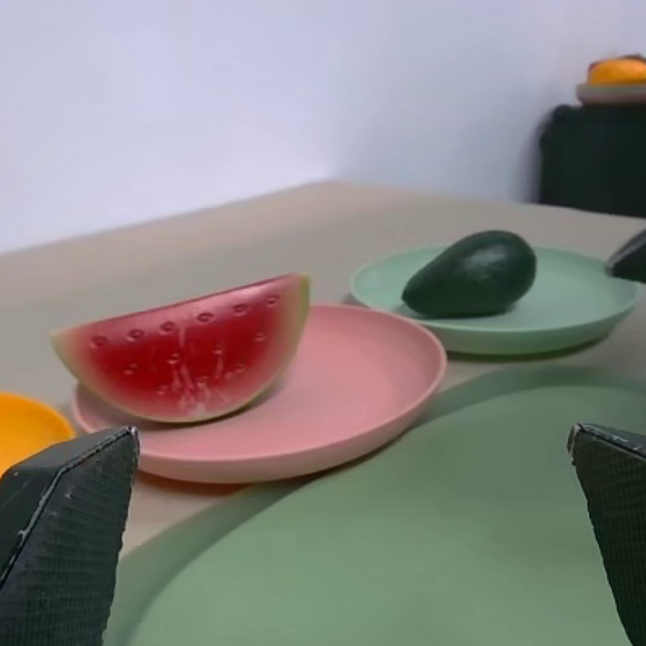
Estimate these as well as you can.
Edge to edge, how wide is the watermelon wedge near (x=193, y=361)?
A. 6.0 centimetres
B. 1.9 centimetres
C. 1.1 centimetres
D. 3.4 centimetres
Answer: A.
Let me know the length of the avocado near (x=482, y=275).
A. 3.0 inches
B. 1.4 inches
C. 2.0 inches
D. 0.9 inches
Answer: A.
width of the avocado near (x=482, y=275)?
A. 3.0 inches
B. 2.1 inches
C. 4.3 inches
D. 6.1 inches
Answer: B.
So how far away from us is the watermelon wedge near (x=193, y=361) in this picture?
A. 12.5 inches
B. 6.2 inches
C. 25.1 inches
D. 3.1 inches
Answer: A.
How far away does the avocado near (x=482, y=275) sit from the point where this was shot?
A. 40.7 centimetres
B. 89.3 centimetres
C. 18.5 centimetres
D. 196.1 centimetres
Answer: A.
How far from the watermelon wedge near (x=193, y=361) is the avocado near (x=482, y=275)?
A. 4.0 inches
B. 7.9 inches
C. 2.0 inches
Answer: B.
